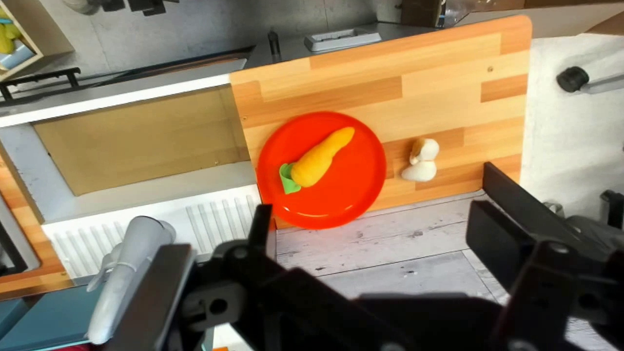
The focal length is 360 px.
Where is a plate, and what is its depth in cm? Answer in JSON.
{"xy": [350, 190], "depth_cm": 55.4}
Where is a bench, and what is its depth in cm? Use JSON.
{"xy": [449, 97], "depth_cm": 51.8}
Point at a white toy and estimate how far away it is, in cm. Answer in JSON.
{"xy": [422, 170], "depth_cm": 54.1}
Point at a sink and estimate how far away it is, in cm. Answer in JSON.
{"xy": [170, 188], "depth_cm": 58.8}
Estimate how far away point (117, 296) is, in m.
0.455
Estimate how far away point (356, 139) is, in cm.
52.6
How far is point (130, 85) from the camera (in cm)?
58.4
